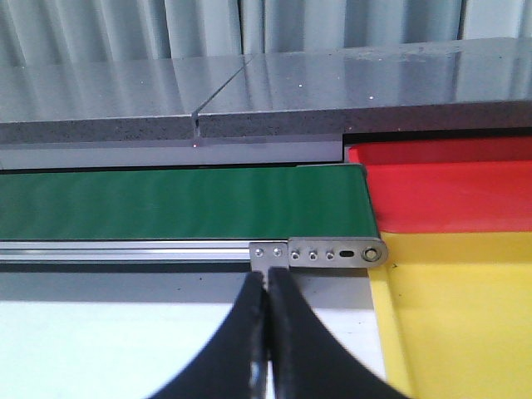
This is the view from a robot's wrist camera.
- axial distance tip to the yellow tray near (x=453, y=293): 212 mm
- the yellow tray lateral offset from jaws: Right by 163 mm
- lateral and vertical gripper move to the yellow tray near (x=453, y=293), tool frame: Right by 163 mm; down by 142 mm
